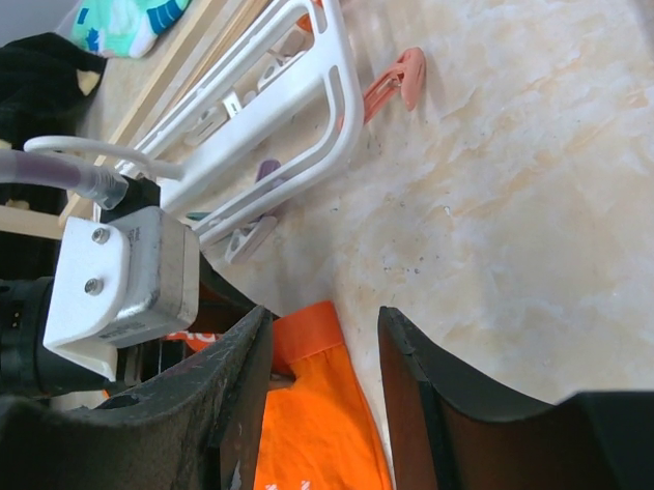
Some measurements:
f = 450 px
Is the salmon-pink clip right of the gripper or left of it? right
